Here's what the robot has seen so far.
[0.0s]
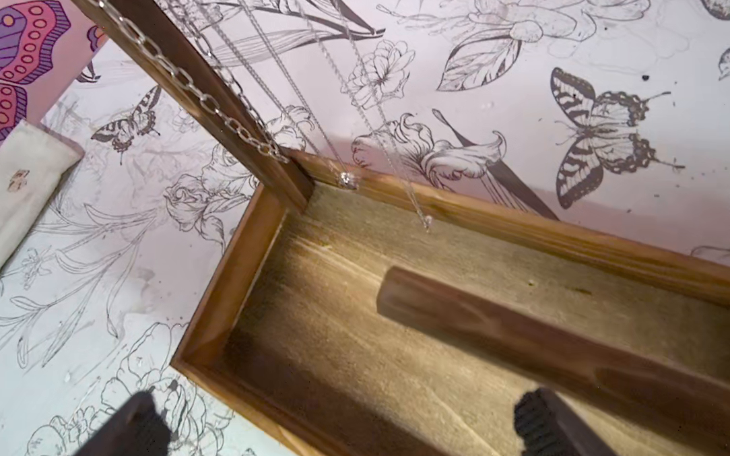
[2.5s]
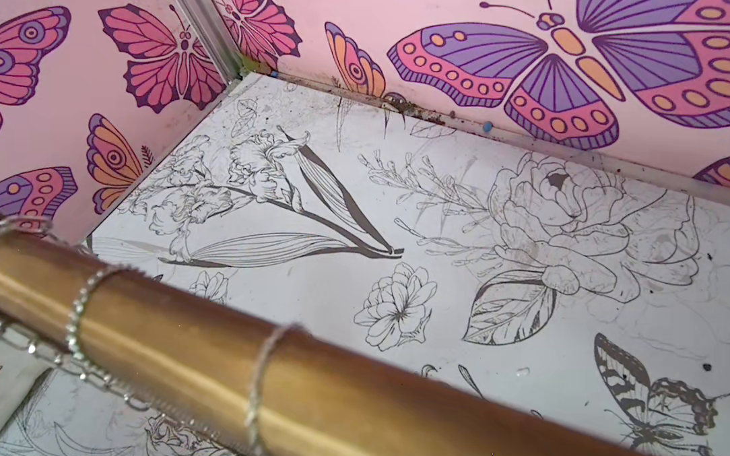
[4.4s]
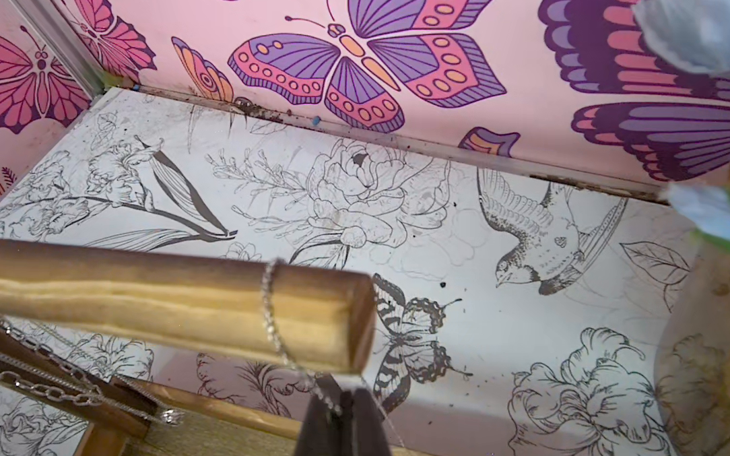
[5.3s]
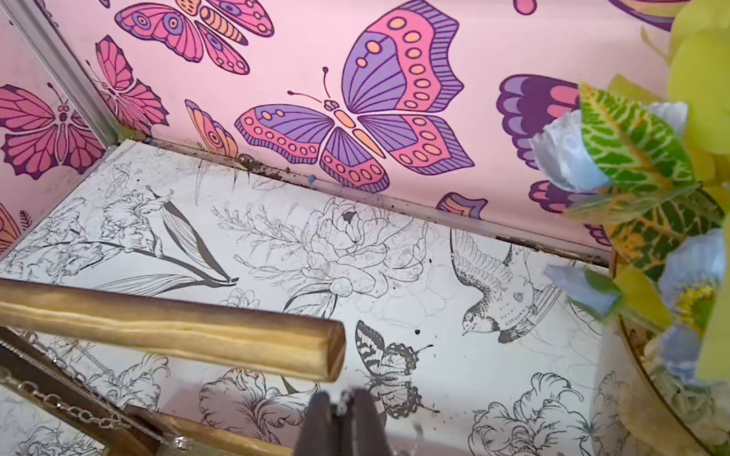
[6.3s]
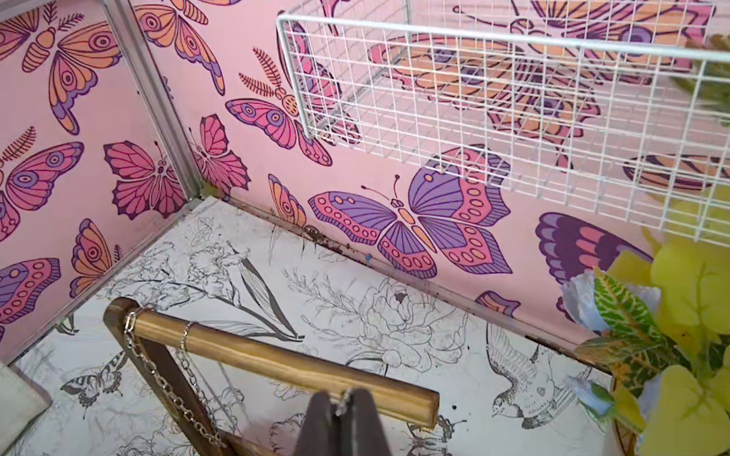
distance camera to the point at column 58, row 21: 59.8 cm
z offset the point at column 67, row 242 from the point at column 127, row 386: 13.2 cm
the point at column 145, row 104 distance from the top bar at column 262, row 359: 62.3 cm
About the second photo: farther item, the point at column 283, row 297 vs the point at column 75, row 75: the point at column 75, row 75
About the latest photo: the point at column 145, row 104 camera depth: 74.5 cm
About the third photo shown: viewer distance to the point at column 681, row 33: 11.7 cm
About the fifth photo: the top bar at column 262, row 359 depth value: 28.6 cm
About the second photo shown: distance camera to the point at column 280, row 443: 6.9 cm
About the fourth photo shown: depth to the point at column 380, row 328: 42.0 cm
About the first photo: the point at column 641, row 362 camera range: 11.7 cm
